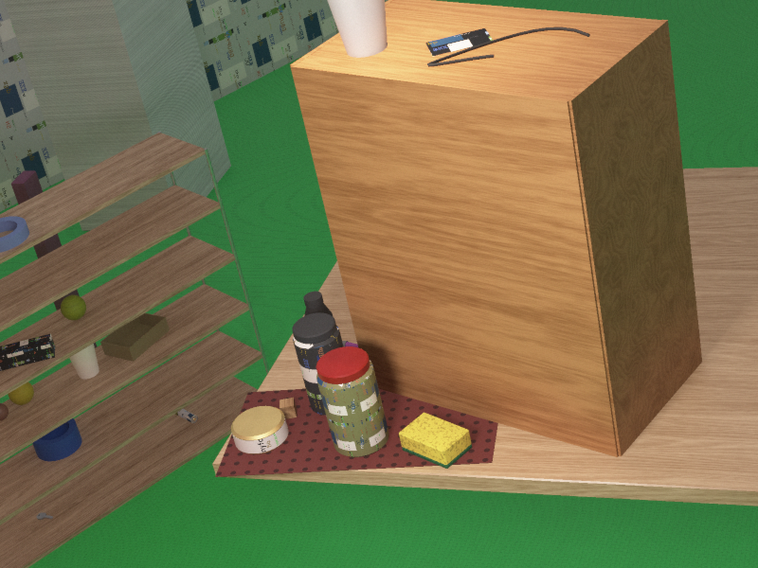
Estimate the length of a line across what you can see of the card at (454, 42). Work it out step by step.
Physical size ≈ 8.4 cm
Edges: (429, 49), (488, 34)
Apparent size = √((488 - 429)² + (49 - 34)²) = 61 px
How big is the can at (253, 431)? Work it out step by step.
Physical size ≈ 8.3 cm
Edges: (233, 439), (285, 421)
Apparent size = √((285 - 233)² + (439 - 421)²) = 55 px
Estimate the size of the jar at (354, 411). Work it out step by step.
Physical size ≈ 16.4 cm
Edges: (339, 349), (365, 455)
Apparent size = √((365 - 339)² + (455 - 349)²) = 109 px
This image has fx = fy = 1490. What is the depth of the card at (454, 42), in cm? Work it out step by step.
Distance from the camera = focal length · physical size / apparent size = 1490 · 8.4 / 61 = 205.2 cm
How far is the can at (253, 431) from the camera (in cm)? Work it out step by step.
Distance from the camera = focal length · physical size / apparent size = 1490 · 8.3 / 55 = 224.9 cm
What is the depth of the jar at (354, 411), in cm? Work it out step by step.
Distance from the camera = focal length · physical size / apparent size = 1490 · 16.4 / 109 = 224.2 cm
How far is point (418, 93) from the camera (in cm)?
197.7
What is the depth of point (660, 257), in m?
2.09
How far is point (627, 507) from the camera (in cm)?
309.9
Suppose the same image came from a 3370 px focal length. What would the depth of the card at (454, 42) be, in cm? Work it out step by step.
Distance from the camera = focal length · physical size / apparent size = 3370 · 8.4 / 61 = 464.1 cm
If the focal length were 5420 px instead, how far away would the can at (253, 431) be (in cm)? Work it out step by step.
Distance from the camera = focal length · physical size / apparent size = 5420 · 8.3 / 55 = 817.9 cm
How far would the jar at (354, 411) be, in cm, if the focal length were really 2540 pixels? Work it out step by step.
Distance from the camera = focal length · physical size / apparent size = 2540 · 16.4 / 109 = 382.2 cm
